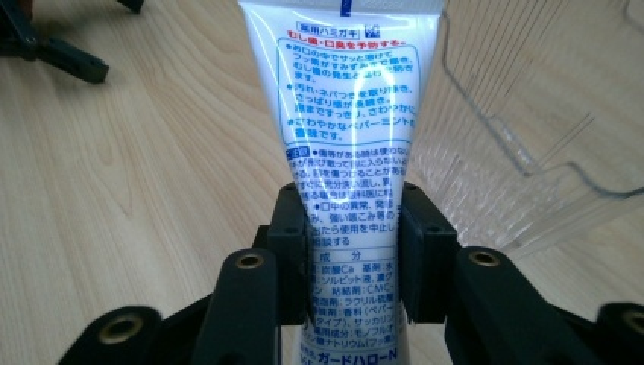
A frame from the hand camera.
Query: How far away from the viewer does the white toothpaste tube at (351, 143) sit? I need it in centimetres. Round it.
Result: 8 centimetres.
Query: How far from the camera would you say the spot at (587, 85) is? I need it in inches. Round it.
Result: 10 inches.
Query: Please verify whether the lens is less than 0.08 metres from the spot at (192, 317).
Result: Yep.
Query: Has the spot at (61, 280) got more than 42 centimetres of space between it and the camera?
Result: Nope.
